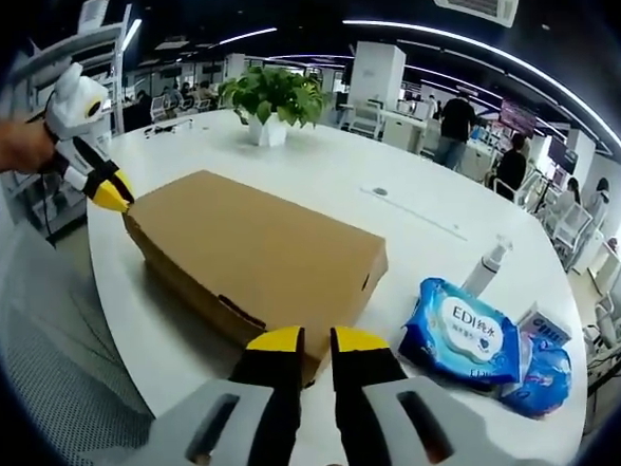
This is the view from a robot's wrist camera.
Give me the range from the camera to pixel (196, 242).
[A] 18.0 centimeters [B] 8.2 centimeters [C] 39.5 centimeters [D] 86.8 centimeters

[A]

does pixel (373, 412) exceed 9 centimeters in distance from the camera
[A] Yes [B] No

[B]

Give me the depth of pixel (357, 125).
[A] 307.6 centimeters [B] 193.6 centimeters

[A]

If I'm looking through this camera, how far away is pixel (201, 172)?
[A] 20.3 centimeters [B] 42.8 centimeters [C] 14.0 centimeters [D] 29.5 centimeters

[D]

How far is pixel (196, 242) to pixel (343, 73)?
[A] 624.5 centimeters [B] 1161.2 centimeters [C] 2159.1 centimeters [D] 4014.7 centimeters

[A]

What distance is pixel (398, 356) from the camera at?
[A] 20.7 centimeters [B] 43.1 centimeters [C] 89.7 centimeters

[A]

